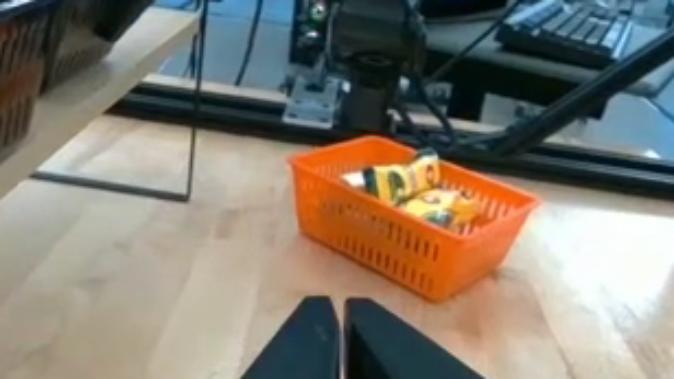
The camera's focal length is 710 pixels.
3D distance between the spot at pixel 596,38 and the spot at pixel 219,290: 74 centimeters
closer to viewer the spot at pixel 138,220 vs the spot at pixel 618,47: The spot at pixel 138,220
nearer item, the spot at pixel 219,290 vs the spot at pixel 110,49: The spot at pixel 110,49
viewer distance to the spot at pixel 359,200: 49 centimeters
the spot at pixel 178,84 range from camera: 81 centimeters
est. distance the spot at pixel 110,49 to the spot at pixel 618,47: 79 centimeters
